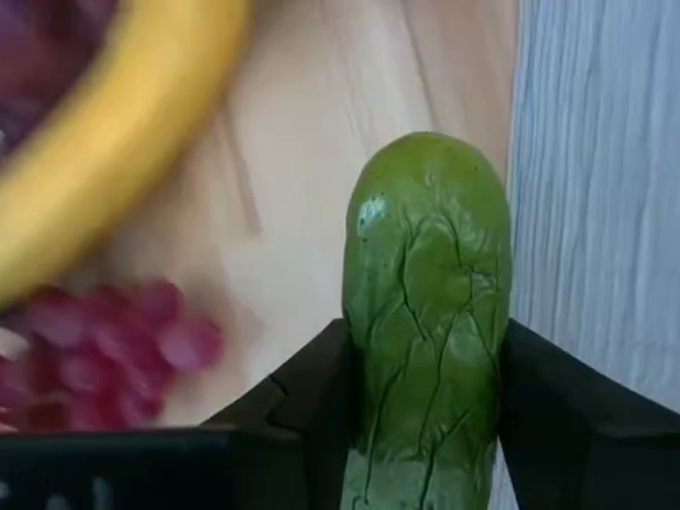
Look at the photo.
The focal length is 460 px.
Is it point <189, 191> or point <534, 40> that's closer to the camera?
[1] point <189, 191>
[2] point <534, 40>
[2]
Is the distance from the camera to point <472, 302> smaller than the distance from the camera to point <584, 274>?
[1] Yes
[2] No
[1]
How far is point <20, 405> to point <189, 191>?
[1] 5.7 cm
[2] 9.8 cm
[2]
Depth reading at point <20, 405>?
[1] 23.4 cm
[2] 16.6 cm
[2]
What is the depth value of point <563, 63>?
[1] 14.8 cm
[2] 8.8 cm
[1]
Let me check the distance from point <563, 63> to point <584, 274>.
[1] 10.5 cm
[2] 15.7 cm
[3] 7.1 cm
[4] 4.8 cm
[3]
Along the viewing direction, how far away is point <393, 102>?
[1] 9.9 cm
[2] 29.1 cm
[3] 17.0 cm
[3]
